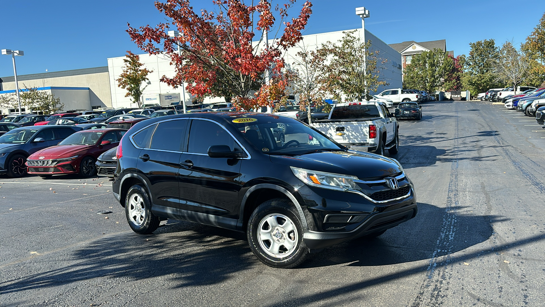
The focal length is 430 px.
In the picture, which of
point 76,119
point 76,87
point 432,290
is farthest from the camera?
point 76,87

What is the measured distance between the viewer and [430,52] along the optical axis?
241ft

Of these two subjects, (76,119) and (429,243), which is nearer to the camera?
(429,243)

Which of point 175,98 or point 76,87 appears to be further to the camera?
point 76,87

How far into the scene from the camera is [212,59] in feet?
37.7

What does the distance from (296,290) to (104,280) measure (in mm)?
2105

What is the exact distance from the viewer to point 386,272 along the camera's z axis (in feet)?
15.4

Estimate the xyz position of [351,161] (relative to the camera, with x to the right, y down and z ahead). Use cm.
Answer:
(91, 9, 502)

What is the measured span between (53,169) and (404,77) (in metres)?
71.3

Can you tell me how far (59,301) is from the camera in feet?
13.9

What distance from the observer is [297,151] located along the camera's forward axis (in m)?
5.39

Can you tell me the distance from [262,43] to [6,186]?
907 inches

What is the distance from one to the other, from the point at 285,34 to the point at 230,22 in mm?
1500

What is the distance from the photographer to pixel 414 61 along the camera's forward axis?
7512 centimetres

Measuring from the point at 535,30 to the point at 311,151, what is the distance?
1540 inches

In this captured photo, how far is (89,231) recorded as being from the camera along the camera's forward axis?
686 cm

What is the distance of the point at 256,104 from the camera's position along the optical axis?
1155 cm

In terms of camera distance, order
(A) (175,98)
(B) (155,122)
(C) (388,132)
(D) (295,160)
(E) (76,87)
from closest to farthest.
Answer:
(D) (295,160)
(B) (155,122)
(C) (388,132)
(A) (175,98)
(E) (76,87)

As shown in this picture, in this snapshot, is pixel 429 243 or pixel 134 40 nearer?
pixel 429 243

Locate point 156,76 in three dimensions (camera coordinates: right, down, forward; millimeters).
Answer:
(-14269, -9408, 53469)

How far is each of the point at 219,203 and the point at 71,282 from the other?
1.83 metres

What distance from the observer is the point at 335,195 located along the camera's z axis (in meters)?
4.56

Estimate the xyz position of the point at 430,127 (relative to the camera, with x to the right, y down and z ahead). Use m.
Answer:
(9.38, -1.53, 25.89)
